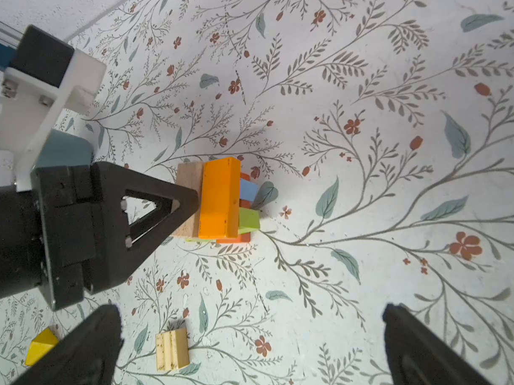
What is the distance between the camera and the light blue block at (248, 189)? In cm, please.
24.2 centimeters

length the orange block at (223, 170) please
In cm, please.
5.7 centimeters

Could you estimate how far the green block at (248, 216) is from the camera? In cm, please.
23.0 centimeters

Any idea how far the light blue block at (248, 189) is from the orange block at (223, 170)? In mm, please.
33 millimeters

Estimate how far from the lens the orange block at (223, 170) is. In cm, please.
22.1 centimeters

